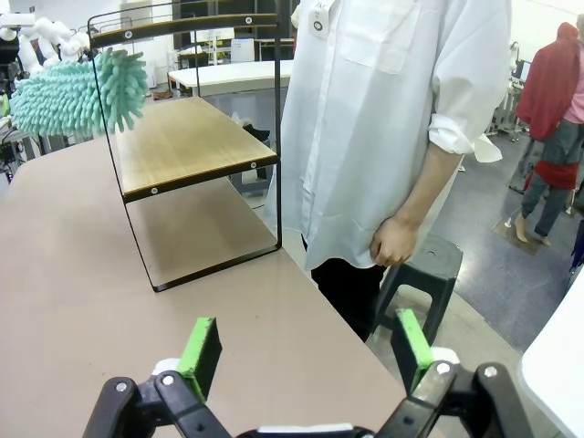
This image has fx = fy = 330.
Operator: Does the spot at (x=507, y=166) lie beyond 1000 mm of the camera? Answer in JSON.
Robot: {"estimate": true}
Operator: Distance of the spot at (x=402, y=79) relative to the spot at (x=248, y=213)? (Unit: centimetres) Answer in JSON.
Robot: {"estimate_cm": 36.5}
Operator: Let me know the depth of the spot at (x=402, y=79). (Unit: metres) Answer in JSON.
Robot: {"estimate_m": 0.470}
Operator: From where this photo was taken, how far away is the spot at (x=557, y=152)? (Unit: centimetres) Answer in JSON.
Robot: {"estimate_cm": 152.2}
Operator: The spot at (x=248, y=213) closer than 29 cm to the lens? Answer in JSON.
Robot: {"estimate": false}
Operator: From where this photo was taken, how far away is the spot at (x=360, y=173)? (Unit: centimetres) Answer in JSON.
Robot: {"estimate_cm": 60.5}
